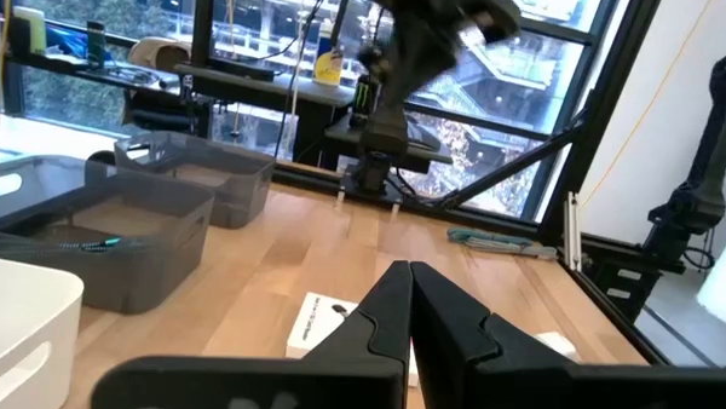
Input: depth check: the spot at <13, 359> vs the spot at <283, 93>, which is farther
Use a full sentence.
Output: Depth comparison of the spot at <13, 359> and the spot at <283, 93>: the farther is the spot at <283, 93>.
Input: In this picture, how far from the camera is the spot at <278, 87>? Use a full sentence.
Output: The range from the camera to the spot at <278, 87> is 42 in.
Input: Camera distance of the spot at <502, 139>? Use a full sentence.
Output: The range from the camera to the spot at <502, 139> is 114 in.
